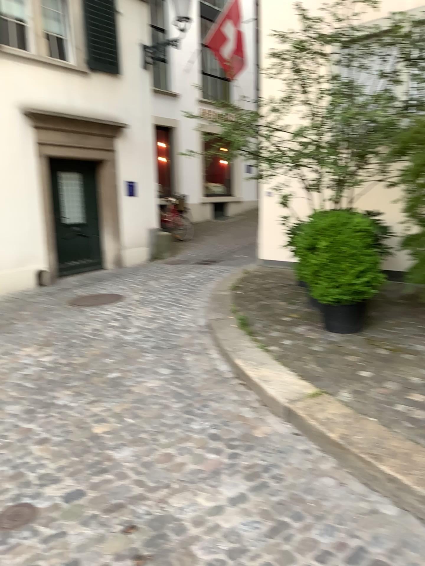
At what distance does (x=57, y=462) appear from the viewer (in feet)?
8.41

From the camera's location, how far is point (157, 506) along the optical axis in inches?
87.0

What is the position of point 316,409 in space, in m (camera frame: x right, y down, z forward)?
(0.63, 0.78, 2.90)

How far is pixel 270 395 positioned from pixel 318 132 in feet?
6.67

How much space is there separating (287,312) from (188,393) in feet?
5.97

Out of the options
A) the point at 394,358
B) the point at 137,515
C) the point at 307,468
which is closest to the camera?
the point at 137,515

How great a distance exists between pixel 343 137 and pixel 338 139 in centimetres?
4

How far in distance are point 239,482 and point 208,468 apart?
0.64 feet

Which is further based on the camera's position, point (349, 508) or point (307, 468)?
point (307, 468)

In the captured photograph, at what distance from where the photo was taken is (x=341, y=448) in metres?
2.57

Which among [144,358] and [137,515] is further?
[144,358]

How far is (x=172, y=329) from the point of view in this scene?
16.0ft

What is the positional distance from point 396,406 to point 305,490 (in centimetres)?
87

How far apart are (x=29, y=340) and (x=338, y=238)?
309cm

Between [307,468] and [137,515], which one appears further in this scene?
[307,468]

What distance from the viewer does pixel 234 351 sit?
13.2ft

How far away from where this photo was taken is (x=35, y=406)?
3.23m

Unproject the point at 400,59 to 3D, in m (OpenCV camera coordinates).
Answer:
(1.63, -1.93, 4.12)

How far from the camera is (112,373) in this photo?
3.76m

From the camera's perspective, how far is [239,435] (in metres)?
2.82

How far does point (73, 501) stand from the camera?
2.25 metres

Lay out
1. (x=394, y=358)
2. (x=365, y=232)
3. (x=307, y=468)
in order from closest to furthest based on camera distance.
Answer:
(x=307, y=468)
(x=394, y=358)
(x=365, y=232)

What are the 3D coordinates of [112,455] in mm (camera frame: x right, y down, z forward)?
(-556, 965, 2617)
